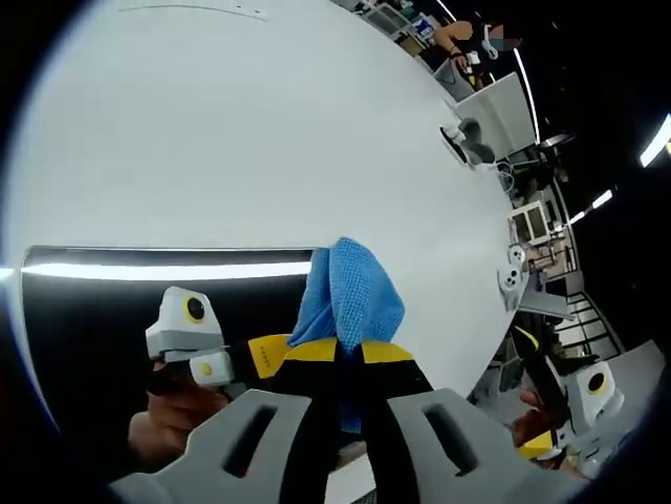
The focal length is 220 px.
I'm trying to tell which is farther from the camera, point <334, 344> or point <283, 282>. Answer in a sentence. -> Of point <334, 344> and point <283, 282>, the more distant from the viewpoint is point <283, 282>.
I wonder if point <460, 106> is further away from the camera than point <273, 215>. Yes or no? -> Yes
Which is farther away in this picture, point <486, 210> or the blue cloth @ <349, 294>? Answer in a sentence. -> Between point <486, 210> and the blue cloth @ <349, 294>, the object deeper in the scene is point <486, 210>.
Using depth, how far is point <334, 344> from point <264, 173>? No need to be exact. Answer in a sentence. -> As the crow flies, point <334, 344> to point <264, 173> is 5 in.
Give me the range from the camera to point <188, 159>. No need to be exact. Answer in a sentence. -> In camera coordinates, point <188, 159> has a depth of 4 in.
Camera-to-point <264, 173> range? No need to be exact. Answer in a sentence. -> Point <264, 173> lies at roughly 5 in from the camera.
